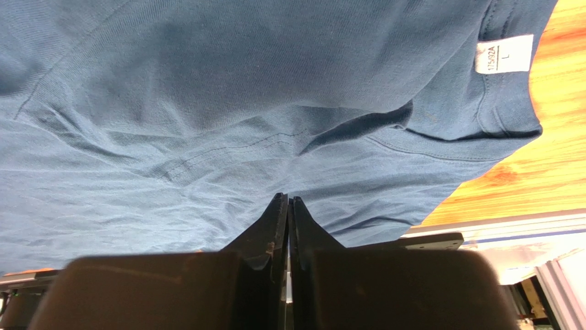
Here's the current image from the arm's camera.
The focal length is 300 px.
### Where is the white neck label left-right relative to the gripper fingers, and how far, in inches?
Right: 3.8 inches

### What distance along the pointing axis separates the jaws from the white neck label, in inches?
1.6 inches

